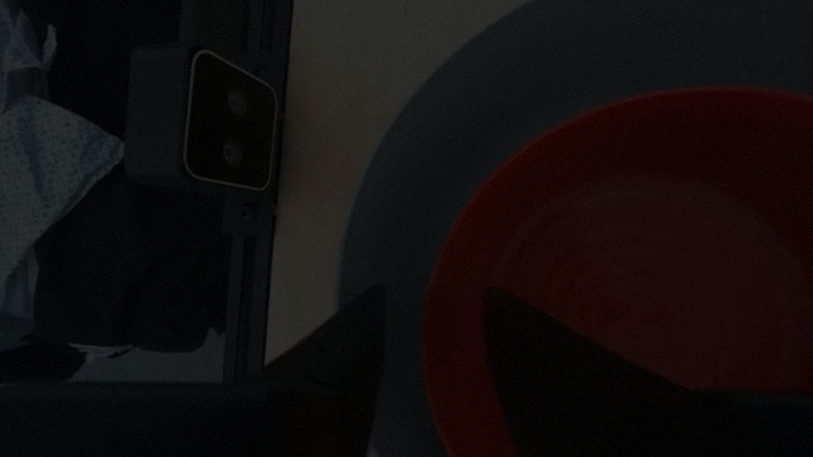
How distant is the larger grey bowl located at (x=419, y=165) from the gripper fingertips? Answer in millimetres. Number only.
36

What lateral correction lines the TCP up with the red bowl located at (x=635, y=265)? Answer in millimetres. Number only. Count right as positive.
59

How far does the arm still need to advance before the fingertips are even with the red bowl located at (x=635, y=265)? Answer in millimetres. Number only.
16

